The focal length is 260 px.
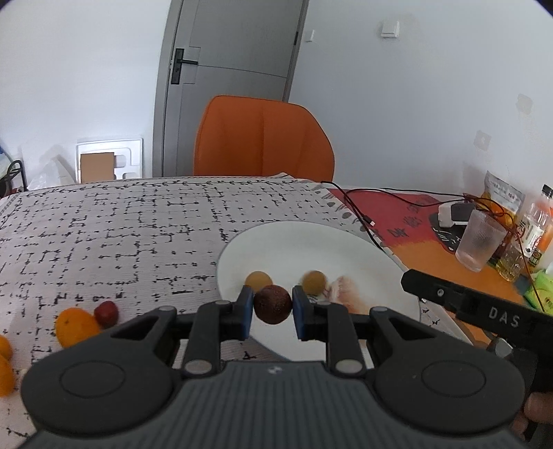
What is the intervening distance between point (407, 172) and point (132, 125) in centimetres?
151.3

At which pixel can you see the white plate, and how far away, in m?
[346, 242], 0.311 m

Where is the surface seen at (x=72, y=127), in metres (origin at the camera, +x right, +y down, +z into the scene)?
(-1.259, -0.641, 1.132)

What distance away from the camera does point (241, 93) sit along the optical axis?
1483 mm

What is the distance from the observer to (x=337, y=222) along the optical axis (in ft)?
1.37

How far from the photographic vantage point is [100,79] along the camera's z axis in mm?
1063

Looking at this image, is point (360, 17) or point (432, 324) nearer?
point (432, 324)

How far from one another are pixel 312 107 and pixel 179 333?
152.0cm

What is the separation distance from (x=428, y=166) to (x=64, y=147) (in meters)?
1.95

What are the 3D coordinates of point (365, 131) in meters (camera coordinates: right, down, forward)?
(0.403, -0.444, 1.039)

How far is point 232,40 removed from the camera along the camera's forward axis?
1256mm

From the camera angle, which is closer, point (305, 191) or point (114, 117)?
point (305, 191)

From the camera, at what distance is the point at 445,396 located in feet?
0.13

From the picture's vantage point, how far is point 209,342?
7.1 centimetres

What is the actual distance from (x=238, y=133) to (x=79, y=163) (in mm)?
1251

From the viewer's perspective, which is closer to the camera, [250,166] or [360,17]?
[250,166]

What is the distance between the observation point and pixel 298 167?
82.2 centimetres

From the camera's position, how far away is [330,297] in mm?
240
